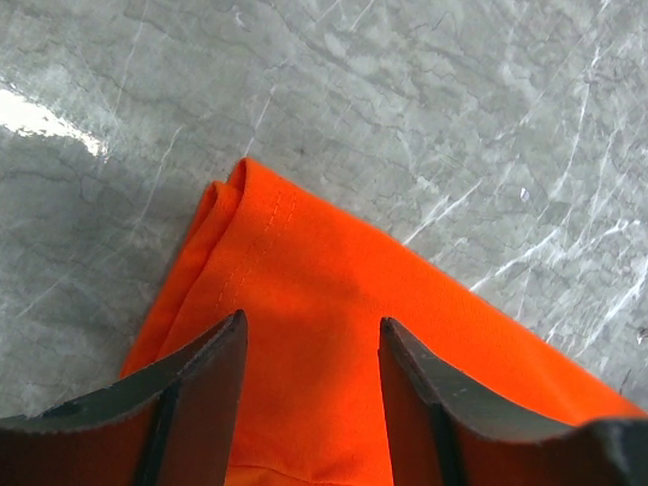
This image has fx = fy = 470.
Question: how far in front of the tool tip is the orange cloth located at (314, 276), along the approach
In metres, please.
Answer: Around 0.027 metres forward.

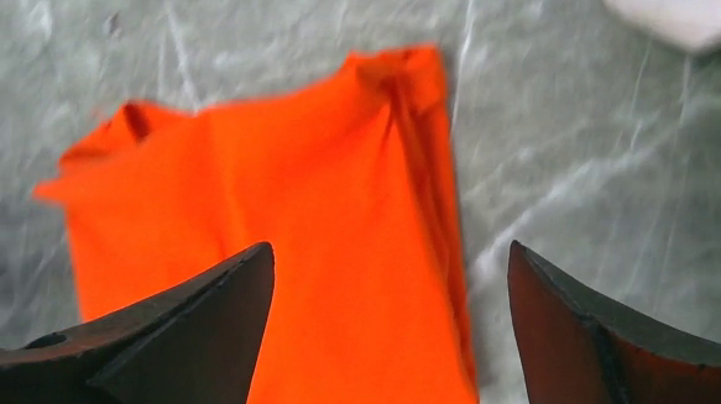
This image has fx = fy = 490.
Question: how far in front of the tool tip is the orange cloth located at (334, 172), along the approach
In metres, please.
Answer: Around 0.090 metres forward.

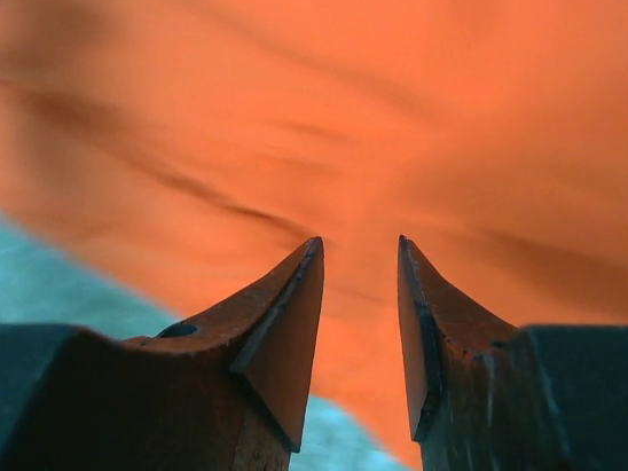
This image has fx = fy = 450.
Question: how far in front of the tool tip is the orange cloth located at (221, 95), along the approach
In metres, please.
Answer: Around 0.102 metres forward.

